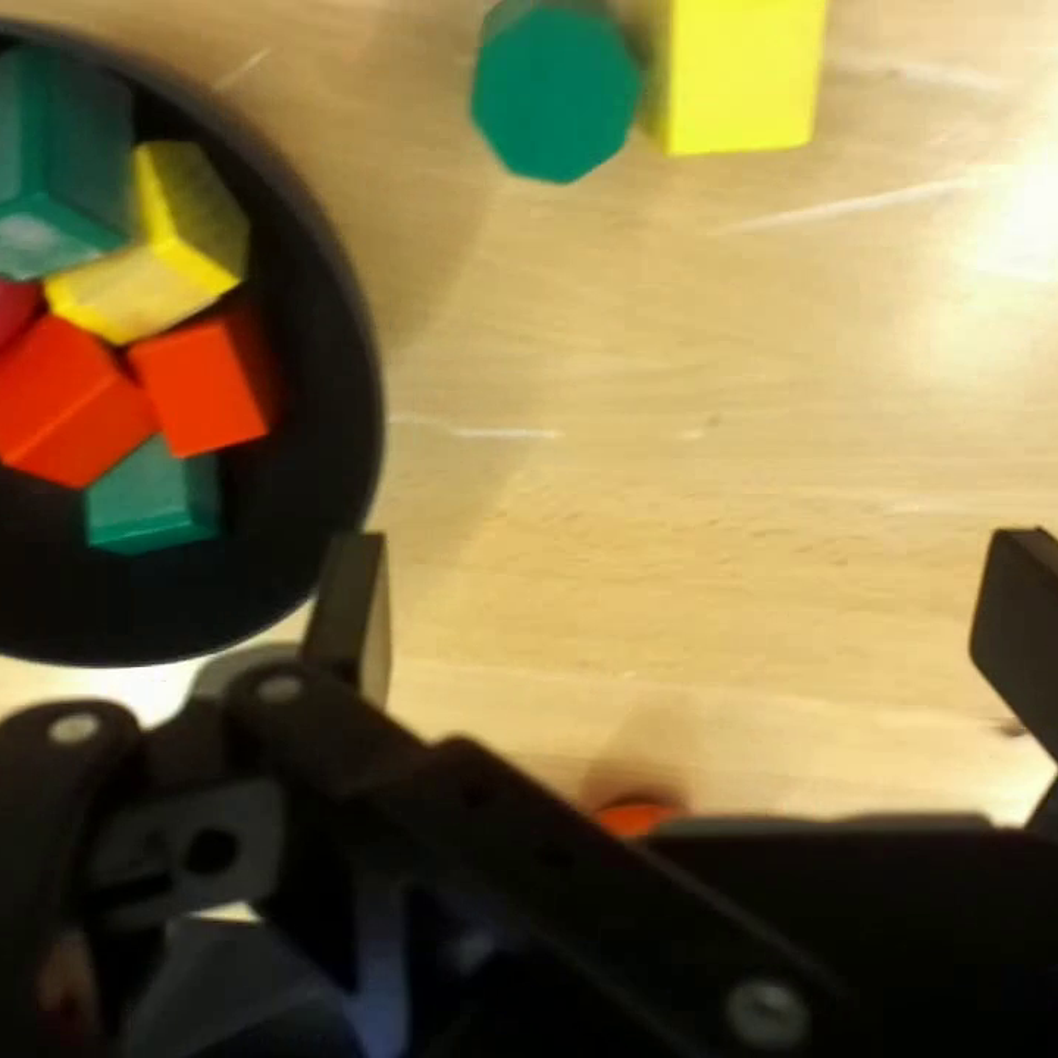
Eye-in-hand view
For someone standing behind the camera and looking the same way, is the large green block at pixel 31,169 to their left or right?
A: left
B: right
A
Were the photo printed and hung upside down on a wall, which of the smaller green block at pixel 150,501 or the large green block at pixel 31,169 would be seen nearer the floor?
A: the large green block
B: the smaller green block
A
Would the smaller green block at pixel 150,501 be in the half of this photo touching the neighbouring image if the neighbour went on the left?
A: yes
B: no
A
